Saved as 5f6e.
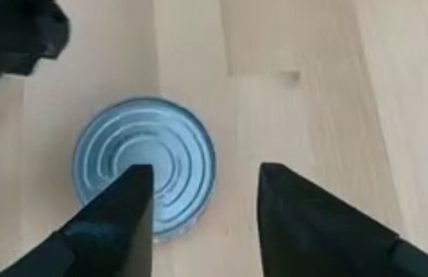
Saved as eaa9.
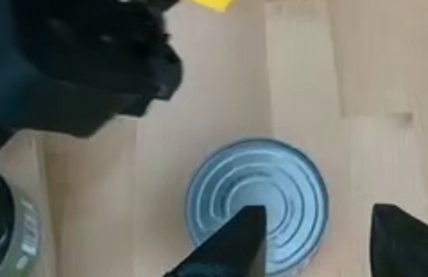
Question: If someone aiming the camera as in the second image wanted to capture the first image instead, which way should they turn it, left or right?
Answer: right

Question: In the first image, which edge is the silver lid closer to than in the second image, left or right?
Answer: left

